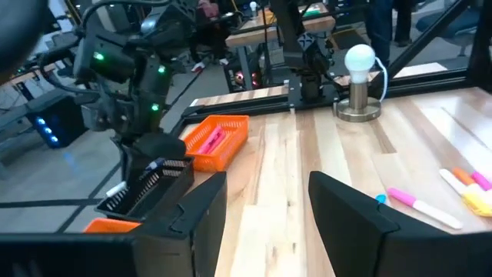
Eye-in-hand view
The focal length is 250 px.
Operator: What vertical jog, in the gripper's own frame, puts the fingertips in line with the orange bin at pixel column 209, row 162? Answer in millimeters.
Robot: 150 millimeters down
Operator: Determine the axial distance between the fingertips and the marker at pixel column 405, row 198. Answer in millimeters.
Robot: 200 millimeters
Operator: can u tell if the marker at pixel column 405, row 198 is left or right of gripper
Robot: right
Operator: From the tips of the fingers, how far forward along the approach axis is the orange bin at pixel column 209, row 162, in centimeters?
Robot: 35 centimeters
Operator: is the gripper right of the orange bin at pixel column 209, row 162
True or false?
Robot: true
